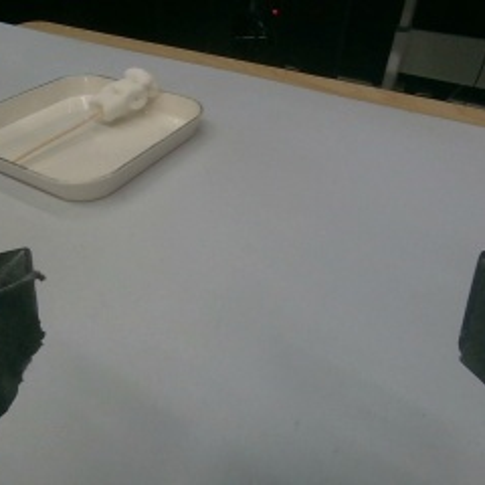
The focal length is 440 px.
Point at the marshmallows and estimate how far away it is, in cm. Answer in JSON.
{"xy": [124, 93], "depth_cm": 36.0}
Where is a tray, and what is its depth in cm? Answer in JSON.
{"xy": [87, 152], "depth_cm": 32.4}
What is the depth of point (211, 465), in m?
0.155
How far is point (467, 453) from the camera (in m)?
0.158
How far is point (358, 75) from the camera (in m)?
1.697
